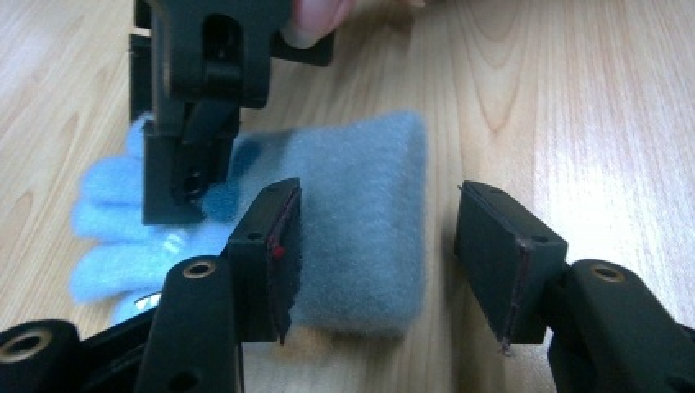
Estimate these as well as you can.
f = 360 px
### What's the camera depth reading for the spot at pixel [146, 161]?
98 mm

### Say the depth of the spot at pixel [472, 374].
94 mm

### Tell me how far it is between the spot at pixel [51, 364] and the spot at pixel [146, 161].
62 mm

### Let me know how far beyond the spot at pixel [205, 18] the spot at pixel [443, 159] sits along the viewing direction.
51 mm

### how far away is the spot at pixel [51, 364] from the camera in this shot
47 mm

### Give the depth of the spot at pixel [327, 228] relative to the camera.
92 mm

